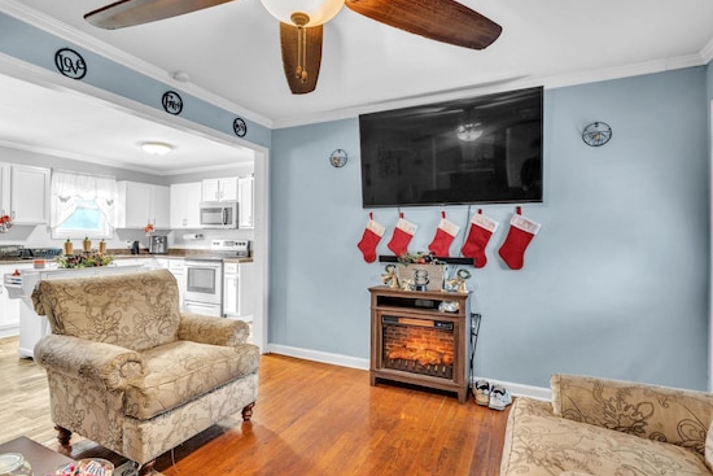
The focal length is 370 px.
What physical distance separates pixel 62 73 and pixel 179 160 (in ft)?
12.3

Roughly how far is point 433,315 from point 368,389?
801 millimetres

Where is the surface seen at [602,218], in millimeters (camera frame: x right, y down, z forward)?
(1745, -137, 2713)

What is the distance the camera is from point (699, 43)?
7.72 ft

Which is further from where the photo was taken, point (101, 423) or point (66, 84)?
point (66, 84)

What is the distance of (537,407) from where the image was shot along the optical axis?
1.63 meters

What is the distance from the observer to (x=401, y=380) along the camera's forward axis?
298 cm

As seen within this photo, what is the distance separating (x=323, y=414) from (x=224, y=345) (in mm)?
826

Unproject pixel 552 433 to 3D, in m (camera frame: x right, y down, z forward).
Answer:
(0.72, 0.72, 1.39)

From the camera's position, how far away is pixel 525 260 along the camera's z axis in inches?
115

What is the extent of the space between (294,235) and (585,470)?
3027mm

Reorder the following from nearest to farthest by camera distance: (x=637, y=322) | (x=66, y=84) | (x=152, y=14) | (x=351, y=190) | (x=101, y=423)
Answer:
(x=152, y=14), (x=101, y=423), (x=66, y=84), (x=637, y=322), (x=351, y=190)

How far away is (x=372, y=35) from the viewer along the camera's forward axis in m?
2.25

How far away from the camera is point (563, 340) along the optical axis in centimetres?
280

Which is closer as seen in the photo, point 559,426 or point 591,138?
point 559,426

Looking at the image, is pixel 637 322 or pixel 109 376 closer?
pixel 109 376

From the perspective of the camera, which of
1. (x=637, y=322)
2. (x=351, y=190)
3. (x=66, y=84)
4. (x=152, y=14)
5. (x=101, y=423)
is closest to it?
(x=152, y=14)

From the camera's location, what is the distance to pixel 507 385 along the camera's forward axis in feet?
9.62

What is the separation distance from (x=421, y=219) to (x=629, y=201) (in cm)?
146

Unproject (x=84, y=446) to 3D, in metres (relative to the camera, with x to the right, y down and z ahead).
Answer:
(-1.53, 1.17, 2.03)

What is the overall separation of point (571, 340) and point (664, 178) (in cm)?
127

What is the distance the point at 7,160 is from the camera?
466 cm

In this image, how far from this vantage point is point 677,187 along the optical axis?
8.37 feet
